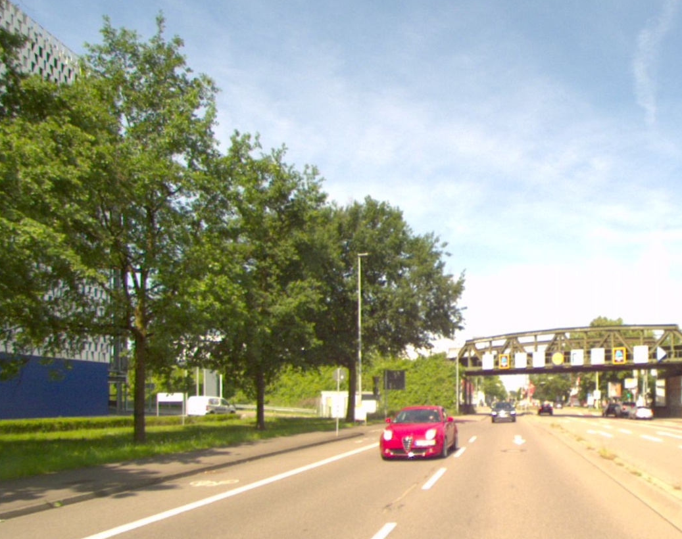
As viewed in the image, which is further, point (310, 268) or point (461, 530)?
point (310, 268)

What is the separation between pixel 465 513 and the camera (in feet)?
26.6

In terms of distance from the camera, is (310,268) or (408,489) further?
(310,268)

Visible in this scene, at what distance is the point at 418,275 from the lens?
128 feet

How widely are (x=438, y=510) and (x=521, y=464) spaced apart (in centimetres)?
608

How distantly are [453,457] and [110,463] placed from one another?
858 centimetres

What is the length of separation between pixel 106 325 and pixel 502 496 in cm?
1825

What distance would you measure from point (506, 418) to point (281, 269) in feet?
63.6

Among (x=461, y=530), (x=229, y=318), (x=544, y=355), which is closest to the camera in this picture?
(x=461, y=530)

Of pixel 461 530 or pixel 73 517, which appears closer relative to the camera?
pixel 461 530

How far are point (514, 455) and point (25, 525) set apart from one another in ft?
37.7

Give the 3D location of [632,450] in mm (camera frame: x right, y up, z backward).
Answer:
(8769, -5266, -16129)

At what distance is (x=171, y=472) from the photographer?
49.2 feet

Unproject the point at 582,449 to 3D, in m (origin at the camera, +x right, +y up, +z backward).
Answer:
(6.66, -4.82, -15.19)

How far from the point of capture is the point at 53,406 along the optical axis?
5152cm

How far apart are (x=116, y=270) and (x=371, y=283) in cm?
2007

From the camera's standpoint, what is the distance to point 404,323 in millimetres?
40087

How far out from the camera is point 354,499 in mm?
10103

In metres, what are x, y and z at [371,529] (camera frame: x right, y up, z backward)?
(0.37, -3.36, -7.57)

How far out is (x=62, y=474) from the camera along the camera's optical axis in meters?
14.4

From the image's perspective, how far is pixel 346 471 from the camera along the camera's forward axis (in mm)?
14162

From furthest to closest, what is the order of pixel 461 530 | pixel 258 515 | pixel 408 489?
pixel 408 489 > pixel 258 515 > pixel 461 530

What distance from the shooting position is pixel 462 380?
207 feet
